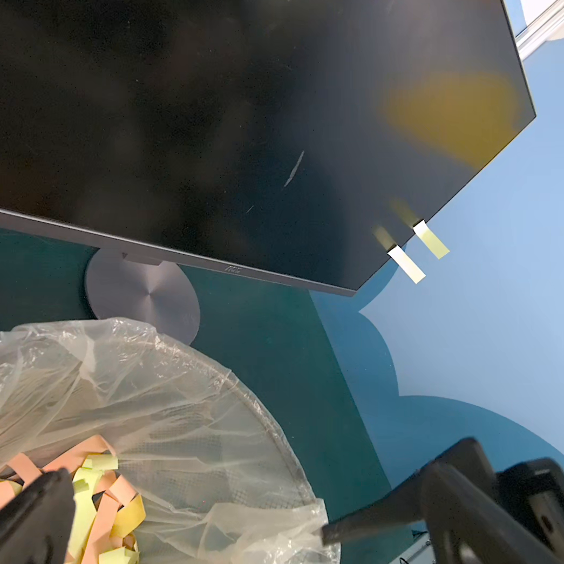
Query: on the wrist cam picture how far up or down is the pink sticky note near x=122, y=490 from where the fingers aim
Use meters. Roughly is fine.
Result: Roughly 0.18 meters down.
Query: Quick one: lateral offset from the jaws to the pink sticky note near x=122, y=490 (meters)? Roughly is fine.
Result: I'd say 0.10 meters left.
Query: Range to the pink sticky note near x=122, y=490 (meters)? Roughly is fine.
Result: Estimated at 0.27 meters.
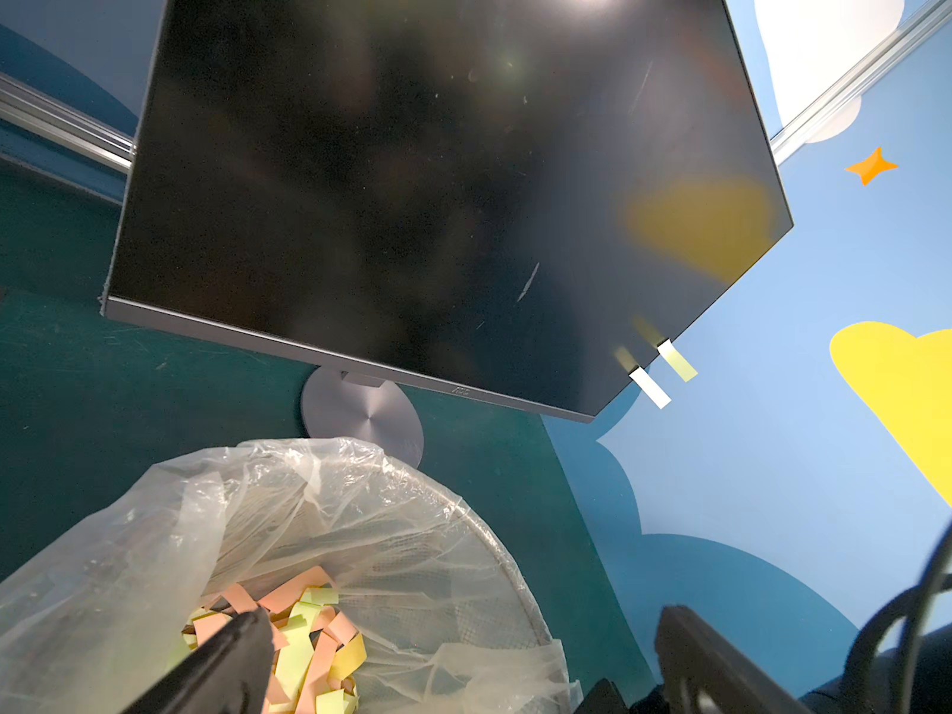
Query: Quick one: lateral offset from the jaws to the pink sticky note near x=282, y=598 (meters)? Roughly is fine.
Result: I'd say 0.13 meters left.
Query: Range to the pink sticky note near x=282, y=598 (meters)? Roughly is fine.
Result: Estimated at 0.28 meters.
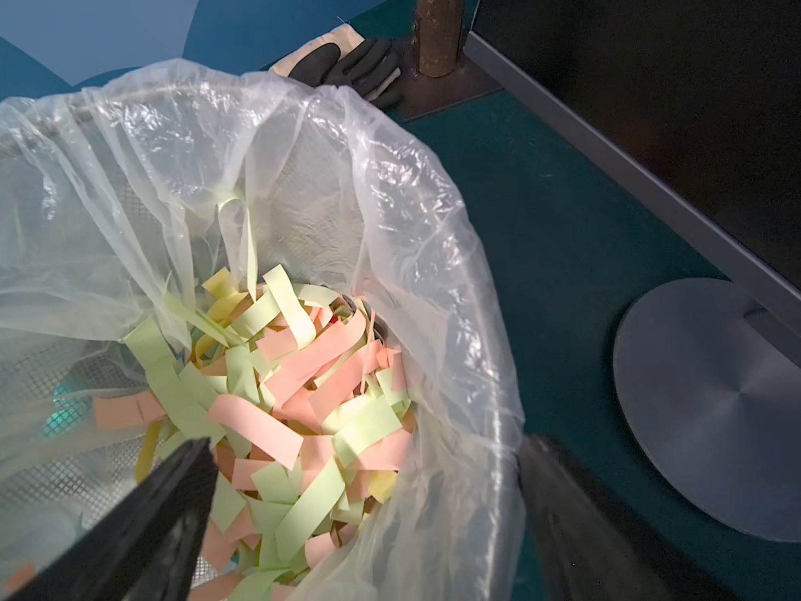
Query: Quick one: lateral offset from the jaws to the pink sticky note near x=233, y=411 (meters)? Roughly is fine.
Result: I'd say 0.09 meters left.
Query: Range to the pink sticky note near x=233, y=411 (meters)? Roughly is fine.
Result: Estimated at 0.26 meters.
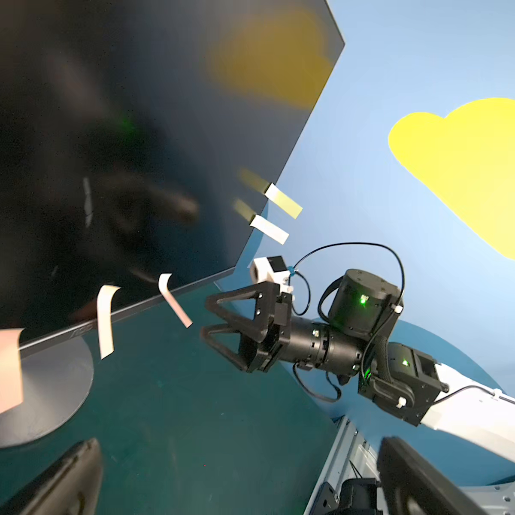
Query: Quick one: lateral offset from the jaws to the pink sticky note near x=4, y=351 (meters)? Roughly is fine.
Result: I'd say 0.19 meters left.
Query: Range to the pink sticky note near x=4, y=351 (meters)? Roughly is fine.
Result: Estimated at 0.23 meters.
